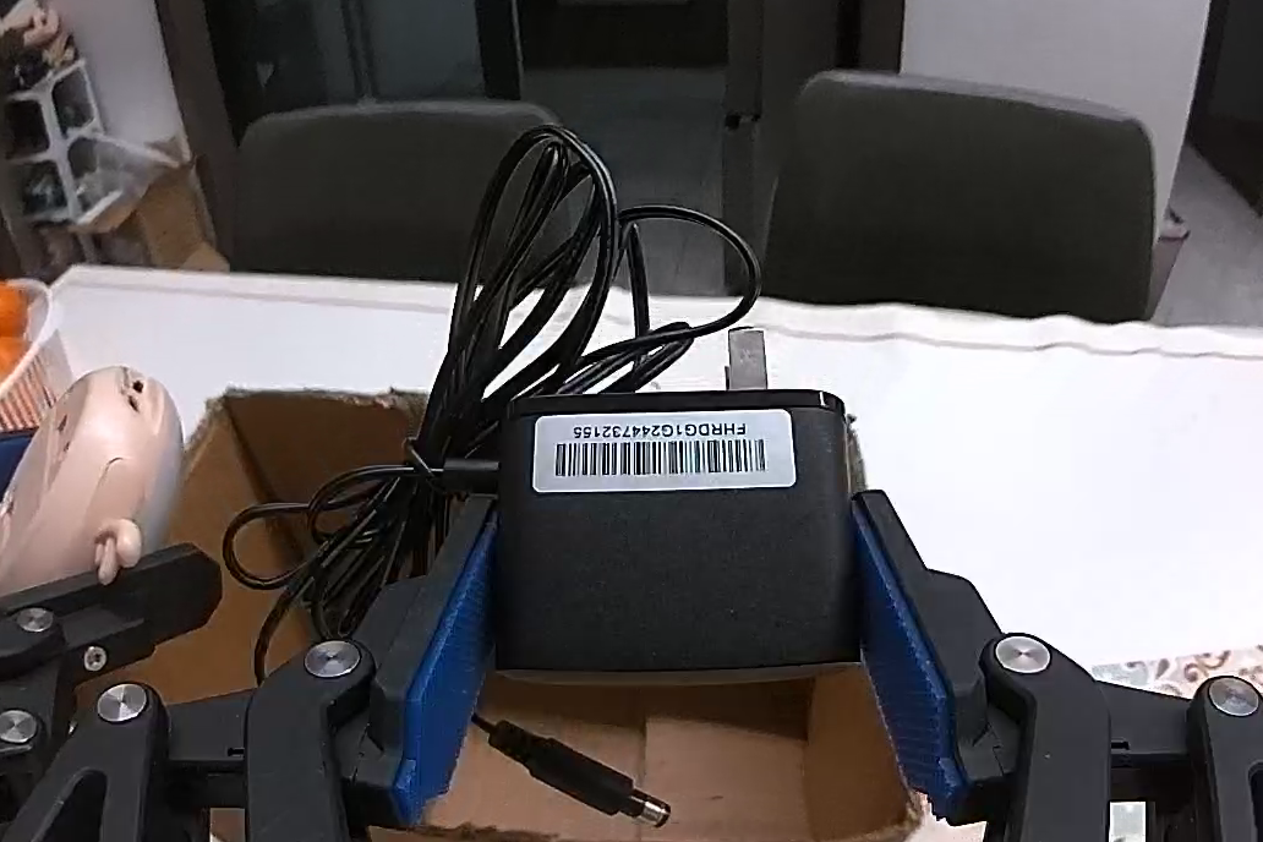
If you use the toy @ (99, 476) as a reference, is the black power adapter @ (671, 537) on the left or the right in the photo? right
Would the black power adapter @ (671, 537) be narrow enough to fit between fingers spread 3cm apart? Yes or no? no
